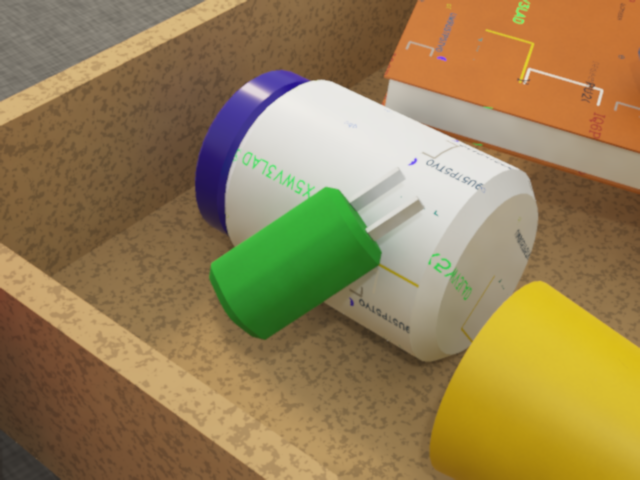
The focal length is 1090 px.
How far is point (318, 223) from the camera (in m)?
0.32
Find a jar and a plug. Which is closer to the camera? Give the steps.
Jar: pixel (349, 152), depth: about 35.5 cm
Plug: pixel (304, 257), depth: about 31.8 cm
Depths: 31.8 < 35.5
Answer: plug
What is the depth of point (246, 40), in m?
0.44
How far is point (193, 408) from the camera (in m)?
0.27
